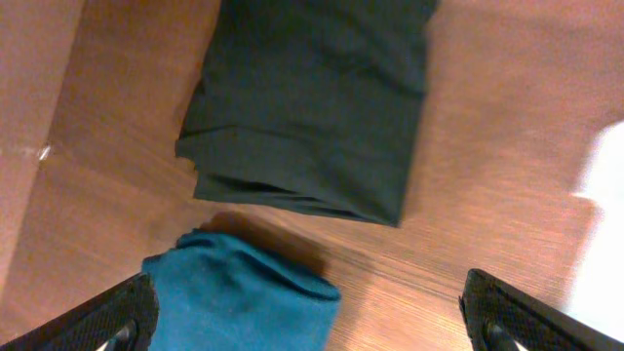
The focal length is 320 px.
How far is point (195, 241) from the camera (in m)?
0.316
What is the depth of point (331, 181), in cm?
27.3
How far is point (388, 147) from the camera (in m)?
0.273
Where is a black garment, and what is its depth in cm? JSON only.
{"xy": [295, 140], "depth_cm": 27.5}
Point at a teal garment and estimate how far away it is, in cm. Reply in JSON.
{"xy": [244, 301], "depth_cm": 28.3}
